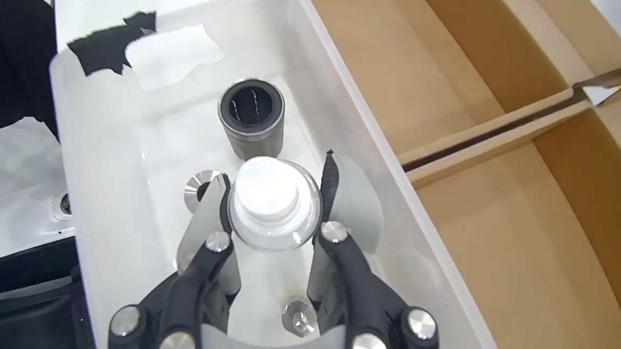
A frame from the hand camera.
**Question:** What would a ruler say the white label located at 173,53 is, lengthwise? Measure in inches.
**Answer:** 2.9 inches

